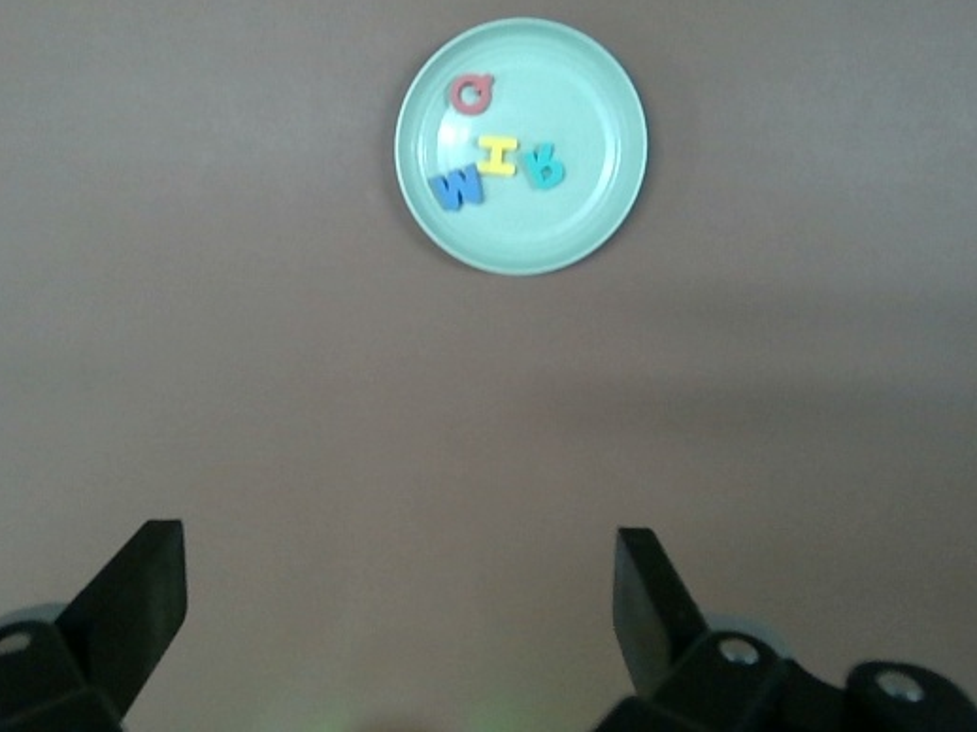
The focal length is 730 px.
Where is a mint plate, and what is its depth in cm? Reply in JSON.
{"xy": [591, 82], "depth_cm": 57.9}
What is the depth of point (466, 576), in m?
0.66
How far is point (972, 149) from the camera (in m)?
0.58
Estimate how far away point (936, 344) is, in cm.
60.5
